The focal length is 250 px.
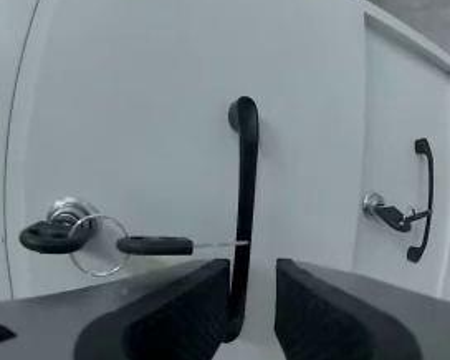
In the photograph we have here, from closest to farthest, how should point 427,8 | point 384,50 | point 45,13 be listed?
point 45,13 < point 384,50 < point 427,8

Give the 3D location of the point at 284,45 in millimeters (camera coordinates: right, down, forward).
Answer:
(31, -72, 120)

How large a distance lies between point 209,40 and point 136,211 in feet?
0.30

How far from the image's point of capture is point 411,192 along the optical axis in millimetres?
195

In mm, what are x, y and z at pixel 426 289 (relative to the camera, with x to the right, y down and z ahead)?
(210, 126, 214)

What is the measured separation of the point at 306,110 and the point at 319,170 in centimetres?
3.4

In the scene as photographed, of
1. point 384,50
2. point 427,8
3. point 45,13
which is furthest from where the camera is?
point 427,8

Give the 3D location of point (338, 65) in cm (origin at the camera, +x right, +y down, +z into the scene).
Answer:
(6.6, -6.6, 12.7)

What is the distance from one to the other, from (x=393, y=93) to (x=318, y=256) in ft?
0.51

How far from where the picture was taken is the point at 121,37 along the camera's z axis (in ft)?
0.35

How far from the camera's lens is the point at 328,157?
132 millimetres

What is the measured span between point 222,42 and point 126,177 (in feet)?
0.27

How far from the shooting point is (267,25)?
4.59 inches

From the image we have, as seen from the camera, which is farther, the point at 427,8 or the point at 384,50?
the point at 427,8

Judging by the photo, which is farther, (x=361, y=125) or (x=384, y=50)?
(x=384, y=50)

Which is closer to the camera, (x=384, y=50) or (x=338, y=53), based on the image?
(x=338, y=53)

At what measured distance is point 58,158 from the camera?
0.11m

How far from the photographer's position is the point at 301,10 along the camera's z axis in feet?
0.39

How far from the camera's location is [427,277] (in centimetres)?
21.4

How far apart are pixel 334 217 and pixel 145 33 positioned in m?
0.14

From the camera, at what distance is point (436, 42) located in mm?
280

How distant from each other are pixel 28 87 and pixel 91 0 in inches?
2.13

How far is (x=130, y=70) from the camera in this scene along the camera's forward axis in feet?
0.36
